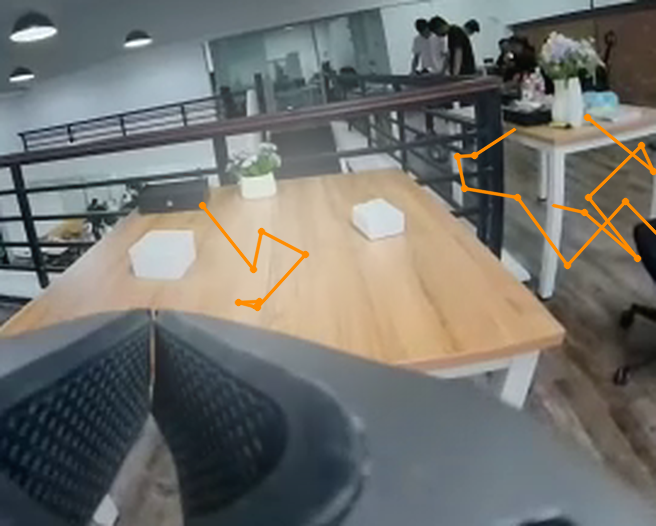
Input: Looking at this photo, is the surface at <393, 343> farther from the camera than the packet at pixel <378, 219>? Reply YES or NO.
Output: NO.
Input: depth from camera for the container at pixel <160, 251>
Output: Around 835mm.
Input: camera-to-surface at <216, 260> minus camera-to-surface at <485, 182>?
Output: Around -1096mm.
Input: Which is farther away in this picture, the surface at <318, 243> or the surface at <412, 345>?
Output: The surface at <318, 243>.
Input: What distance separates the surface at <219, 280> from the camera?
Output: Around 820mm.
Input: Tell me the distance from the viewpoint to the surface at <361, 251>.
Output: Around 921mm.
